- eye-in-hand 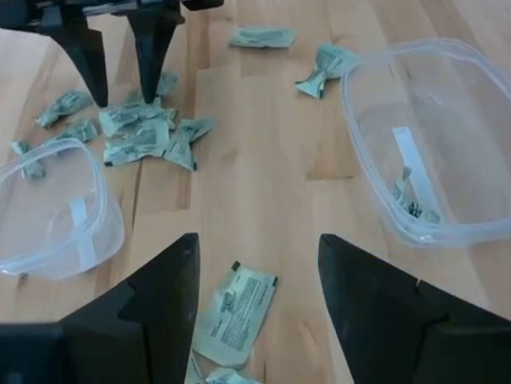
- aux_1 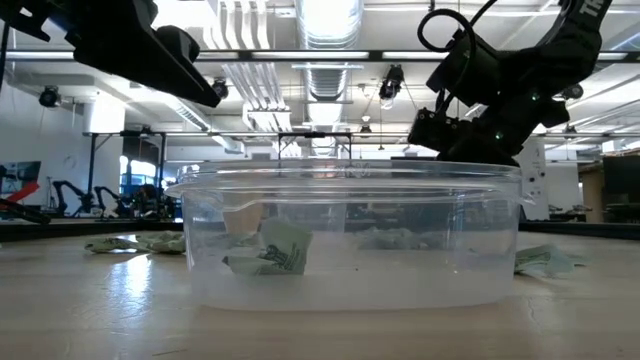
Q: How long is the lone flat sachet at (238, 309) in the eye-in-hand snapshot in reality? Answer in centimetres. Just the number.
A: 5.8
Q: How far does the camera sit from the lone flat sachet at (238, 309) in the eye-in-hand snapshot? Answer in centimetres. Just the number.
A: 22.2
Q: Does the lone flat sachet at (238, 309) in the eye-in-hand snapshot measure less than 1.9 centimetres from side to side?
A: no
